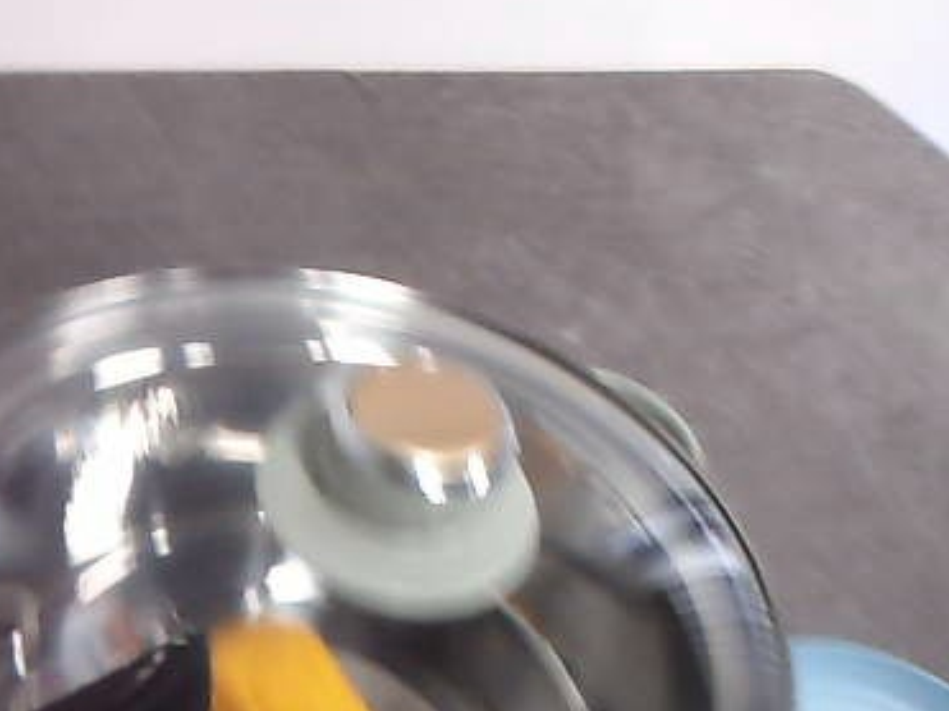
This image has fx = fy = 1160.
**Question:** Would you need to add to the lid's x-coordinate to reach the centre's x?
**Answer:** yes

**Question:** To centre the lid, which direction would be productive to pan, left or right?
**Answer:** left

